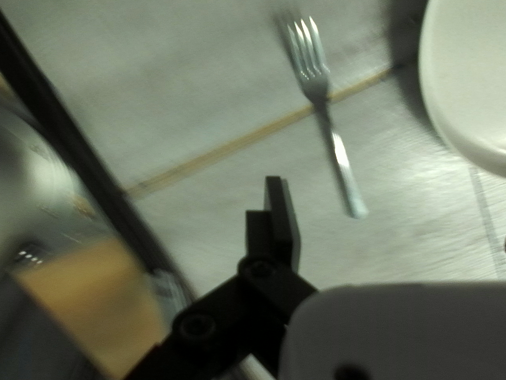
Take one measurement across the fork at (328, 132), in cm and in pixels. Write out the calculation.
True size ≈ 18.6 cm
Edge pixels: (296, 19), (353, 217)
Size in the image = sqrt((353 - 296)^2 + (217 - 19)^2) = 206 px
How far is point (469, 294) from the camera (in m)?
0.078
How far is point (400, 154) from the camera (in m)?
0.357
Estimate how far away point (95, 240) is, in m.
0.386
